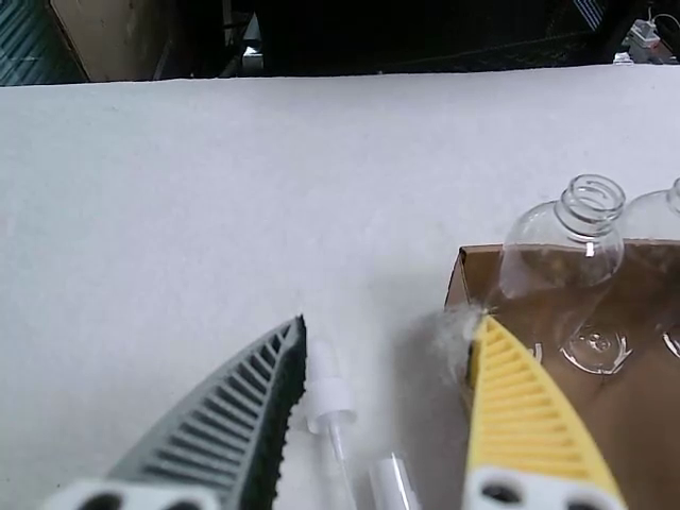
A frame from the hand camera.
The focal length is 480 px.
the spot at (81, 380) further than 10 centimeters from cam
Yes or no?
Yes.
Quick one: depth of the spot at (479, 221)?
28.6 centimeters.
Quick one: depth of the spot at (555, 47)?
56.3 centimeters.
